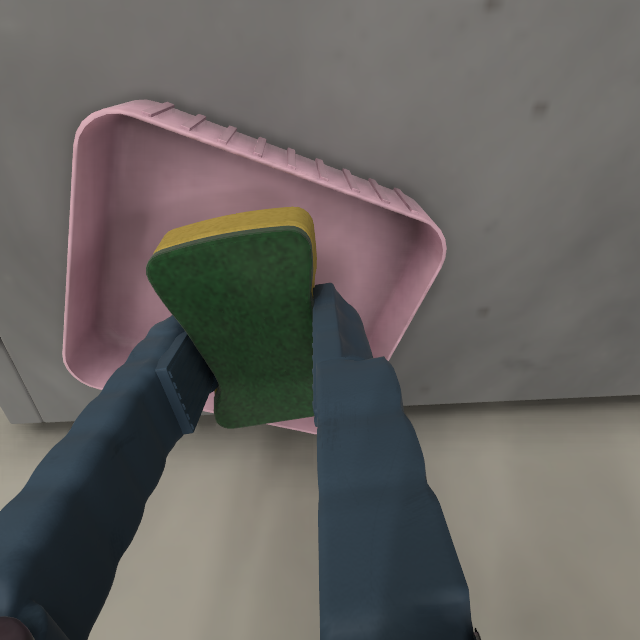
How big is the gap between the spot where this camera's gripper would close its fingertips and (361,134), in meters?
0.099

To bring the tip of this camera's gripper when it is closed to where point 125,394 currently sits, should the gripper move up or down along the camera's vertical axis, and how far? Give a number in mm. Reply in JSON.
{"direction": "down", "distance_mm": 24}

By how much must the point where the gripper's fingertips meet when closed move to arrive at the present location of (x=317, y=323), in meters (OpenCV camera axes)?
(0.000, 0.001, -0.045)

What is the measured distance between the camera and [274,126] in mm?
206

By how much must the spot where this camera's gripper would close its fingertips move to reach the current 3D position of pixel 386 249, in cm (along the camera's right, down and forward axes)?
(4.0, -4.2, 4.9)

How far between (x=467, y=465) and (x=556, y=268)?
145 mm

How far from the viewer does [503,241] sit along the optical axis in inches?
9.73

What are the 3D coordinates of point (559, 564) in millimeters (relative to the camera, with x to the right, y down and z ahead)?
(135, 138, 232)

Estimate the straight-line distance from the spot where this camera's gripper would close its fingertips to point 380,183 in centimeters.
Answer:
8.7

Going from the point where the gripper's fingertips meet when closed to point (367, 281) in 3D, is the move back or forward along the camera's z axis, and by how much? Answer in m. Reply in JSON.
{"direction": "forward", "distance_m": 0.060}

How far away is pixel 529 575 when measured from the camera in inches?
8.93

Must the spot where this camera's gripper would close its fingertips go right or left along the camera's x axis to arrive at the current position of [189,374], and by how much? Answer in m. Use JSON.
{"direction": "left", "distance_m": 0.051}

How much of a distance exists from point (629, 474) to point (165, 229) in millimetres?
341

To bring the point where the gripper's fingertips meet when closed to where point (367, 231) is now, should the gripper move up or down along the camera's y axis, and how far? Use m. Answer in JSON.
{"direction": "up", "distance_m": 0.051}

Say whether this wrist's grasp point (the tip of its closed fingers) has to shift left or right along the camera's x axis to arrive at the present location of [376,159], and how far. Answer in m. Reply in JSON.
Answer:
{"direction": "right", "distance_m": 0.031}

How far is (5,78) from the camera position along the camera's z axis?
0.617 ft

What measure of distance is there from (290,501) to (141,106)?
0.766 ft

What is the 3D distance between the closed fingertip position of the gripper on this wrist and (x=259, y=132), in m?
0.100

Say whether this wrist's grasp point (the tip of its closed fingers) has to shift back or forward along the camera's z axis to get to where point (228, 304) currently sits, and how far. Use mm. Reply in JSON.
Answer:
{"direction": "back", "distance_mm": 31}

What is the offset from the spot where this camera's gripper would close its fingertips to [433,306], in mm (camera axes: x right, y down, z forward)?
(75, -9, 75)
